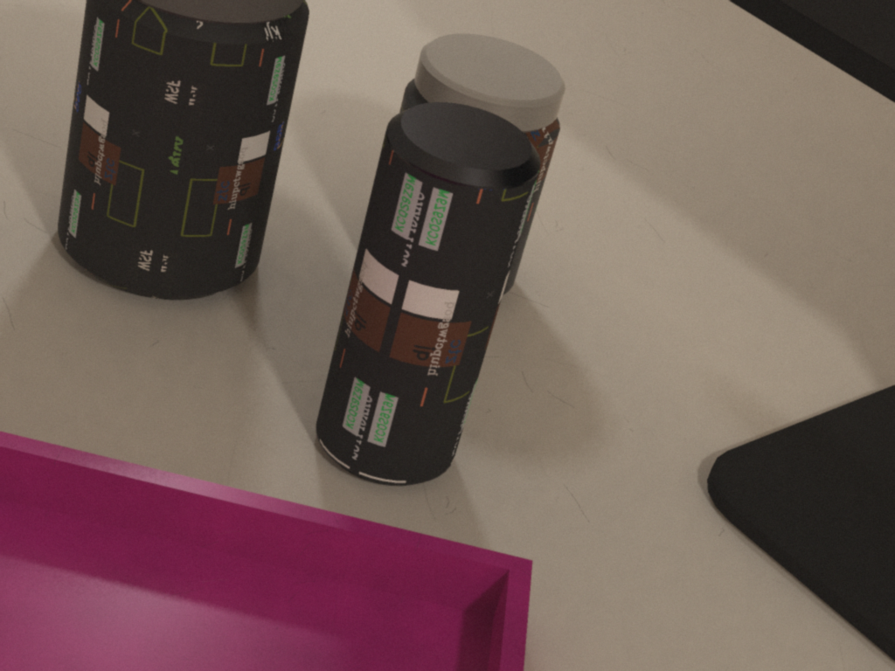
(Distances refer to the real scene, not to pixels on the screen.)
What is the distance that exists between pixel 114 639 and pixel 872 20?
0.361 metres

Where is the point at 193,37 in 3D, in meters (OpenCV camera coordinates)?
(-0.092, -0.108, 0.639)

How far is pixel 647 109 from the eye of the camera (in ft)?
3.164

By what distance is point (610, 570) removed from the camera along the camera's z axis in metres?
0.633

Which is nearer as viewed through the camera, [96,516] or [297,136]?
[96,516]

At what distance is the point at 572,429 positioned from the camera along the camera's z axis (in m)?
0.699

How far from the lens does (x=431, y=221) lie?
578mm

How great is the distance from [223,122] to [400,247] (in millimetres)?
112

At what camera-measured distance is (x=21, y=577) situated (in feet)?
1.830

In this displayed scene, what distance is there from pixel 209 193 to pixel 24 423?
116mm

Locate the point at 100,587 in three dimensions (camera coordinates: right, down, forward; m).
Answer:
(-0.110, 0.080, 0.562)

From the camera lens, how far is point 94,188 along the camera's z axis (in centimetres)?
68.3

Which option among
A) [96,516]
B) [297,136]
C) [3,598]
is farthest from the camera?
[297,136]

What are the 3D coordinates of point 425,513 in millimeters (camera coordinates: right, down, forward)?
(-8, 64, 635)

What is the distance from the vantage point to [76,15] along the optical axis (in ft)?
2.950

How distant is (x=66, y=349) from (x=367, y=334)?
0.129 m

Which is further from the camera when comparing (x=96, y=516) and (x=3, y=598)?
(x=96, y=516)

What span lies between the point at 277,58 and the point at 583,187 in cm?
25.1

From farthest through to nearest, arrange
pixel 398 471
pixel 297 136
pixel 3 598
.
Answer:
pixel 297 136 > pixel 398 471 > pixel 3 598

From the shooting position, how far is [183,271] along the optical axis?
695 millimetres

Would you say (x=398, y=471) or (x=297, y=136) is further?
(x=297, y=136)

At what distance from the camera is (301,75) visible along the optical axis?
2.959 feet

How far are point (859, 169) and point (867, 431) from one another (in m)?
0.274
